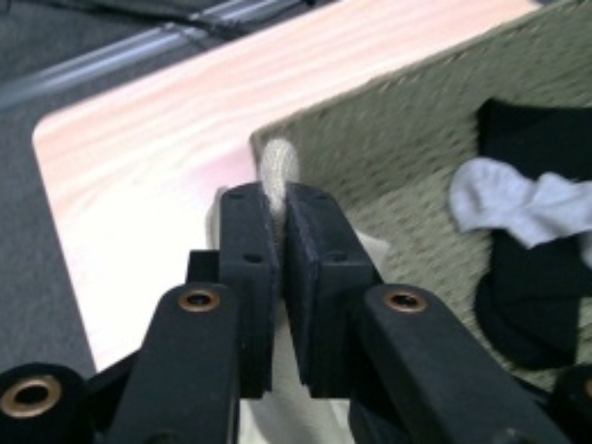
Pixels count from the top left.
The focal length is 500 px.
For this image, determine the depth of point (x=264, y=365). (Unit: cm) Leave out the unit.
8.9
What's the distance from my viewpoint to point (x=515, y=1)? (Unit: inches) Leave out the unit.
21.3
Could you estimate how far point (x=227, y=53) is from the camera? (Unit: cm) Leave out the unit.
51.8
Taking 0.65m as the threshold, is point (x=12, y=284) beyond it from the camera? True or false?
True
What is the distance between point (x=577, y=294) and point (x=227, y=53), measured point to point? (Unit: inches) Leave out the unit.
15.2
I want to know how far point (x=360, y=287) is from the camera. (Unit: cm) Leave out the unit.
8.6
